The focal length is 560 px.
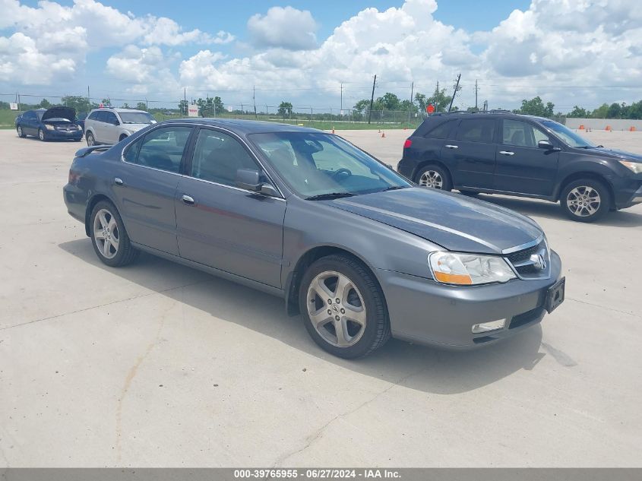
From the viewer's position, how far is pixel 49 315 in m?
4.53

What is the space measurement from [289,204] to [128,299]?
1.84 metres

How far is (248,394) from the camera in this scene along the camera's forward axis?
3.43m

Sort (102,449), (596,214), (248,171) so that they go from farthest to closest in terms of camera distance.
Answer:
(596,214)
(248,171)
(102,449)

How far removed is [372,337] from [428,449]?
90 cm

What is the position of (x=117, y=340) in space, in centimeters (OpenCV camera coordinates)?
(-150, 74, 411)

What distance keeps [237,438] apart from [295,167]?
2.26 metres

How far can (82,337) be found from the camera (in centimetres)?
415

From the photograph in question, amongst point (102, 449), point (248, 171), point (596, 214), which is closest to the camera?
point (102, 449)

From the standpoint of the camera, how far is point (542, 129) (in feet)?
31.3

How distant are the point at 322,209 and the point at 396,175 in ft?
4.92

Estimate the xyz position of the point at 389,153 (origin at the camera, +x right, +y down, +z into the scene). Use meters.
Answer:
(2.60, -3.32, 21.27)

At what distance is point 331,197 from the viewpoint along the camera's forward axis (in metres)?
4.26

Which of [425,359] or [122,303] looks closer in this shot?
[425,359]

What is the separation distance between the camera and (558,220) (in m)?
9.22

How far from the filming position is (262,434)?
119 inches

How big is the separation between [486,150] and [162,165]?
6.53 m

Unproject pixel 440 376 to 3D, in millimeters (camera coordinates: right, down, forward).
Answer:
(802, 914, 3758)

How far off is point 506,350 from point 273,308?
76.1 inches

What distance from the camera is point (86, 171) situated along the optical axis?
5867 mm

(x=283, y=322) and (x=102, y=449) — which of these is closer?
(x=102, y=449)

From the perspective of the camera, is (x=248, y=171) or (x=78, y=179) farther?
(x=78, y=179)

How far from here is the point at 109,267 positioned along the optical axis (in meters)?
5.84
